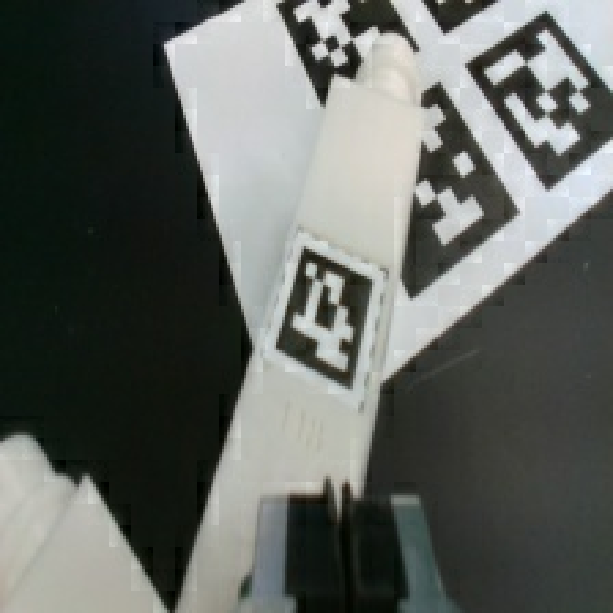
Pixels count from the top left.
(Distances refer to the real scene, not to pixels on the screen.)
<question>How far is pixel [472, 543] to pixel [269, 480]? Round it.</question>
<answer>6 cm</answer>
<question>I need to know which of pixel [496, 370] and pixel [269, 480] is farther from the camera.</question>
<answer>pixel [496, 370]</answer>
<question>pixel [444, 540] further than 20 cm from cam
Reply YES or NO.</question>
<answer>NO</answer>
<question>What's the distance between pixel [496, 370] and pixel [578, 318]? Round it.</question>
<answer>3 cm</answer>
<question>Can you tell how far pixel [578, 318] is from the camera? Round it.</question>
<answer>14 cm</answer>
<question>Is the separation between pixel [472, 543] and the camera under 6 cm? Reply YES or NO.</question>
<answer>NO</answer>
<question>Pixel [425, 69] and pixel [543, 209]: which one is nearer to the camera?</question>
<answer>pixel [543, 209]</answer>
<question>From pixel [425, 69], how far is pixel [444, 540]? Round it.</question>
<answer>11 cm</answer>
